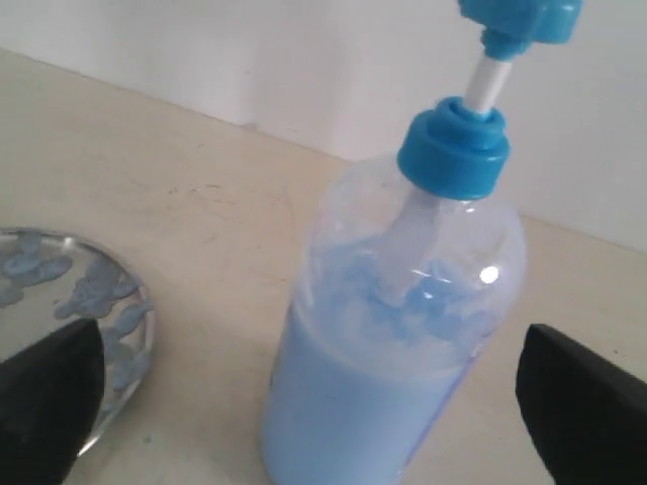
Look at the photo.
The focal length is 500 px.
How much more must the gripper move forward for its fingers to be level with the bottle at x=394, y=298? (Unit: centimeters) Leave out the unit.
4.5
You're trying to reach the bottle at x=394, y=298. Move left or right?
right
